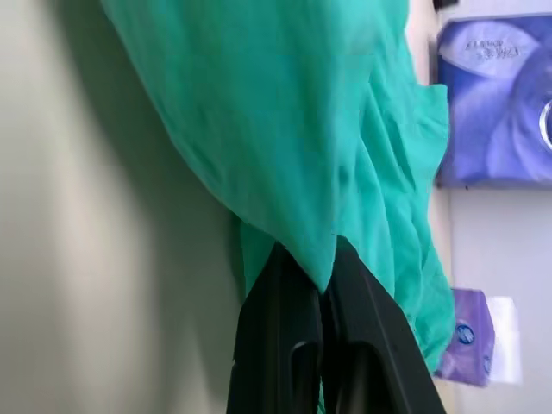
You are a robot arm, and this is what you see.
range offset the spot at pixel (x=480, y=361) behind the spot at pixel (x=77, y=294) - 0.347m
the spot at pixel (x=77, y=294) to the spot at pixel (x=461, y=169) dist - 0.518m
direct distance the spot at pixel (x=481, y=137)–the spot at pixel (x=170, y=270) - 0.511m
